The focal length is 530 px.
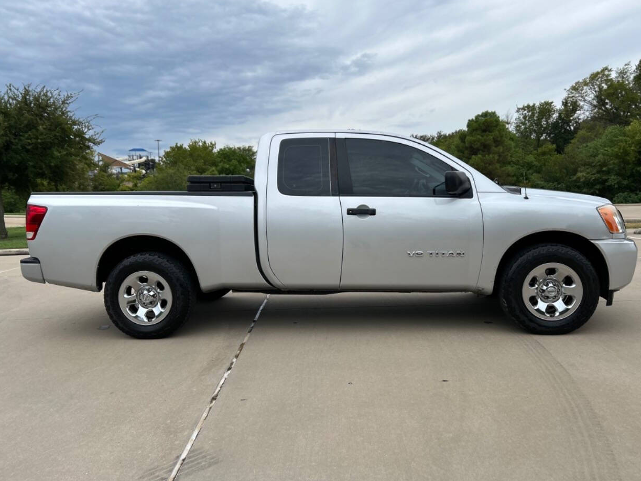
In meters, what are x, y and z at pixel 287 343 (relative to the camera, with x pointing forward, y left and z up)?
(4.86, 0.30, -0.95)

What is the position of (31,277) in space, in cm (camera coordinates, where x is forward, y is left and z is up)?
(513, 280, -36)

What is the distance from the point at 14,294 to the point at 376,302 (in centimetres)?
540

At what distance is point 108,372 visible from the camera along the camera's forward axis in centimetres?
427

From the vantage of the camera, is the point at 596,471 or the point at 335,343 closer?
the point at 596,471

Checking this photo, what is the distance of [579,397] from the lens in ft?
11.5

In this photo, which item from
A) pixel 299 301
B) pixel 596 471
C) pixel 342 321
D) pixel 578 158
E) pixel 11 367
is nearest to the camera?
pixel 596 471

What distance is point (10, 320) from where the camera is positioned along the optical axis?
620 centimetres

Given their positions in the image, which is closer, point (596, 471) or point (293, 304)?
point (596, 471)

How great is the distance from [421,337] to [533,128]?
75578mm

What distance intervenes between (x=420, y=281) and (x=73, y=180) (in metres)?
19.7

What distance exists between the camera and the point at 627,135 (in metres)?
43.5

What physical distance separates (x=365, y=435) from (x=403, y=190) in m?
2.53

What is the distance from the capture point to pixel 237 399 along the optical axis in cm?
362

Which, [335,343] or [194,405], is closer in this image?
[194,405]

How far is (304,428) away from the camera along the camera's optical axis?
3.17 metres

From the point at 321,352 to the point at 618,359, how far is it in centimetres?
242

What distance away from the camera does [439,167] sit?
5008 millimetres

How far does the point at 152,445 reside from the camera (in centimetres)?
303

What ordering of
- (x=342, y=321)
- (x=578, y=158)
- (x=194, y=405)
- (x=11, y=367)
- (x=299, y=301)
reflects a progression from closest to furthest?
1. (x=194, y=405)
2. (x=11, y=367)
3. (x=342, y=321)
4. (x=299, y=301)
5. (x=578, y=158)

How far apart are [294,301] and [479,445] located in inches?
157

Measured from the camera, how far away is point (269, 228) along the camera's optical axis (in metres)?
4.90

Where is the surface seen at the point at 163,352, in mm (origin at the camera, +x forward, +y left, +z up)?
(4730, 1402, -1003)
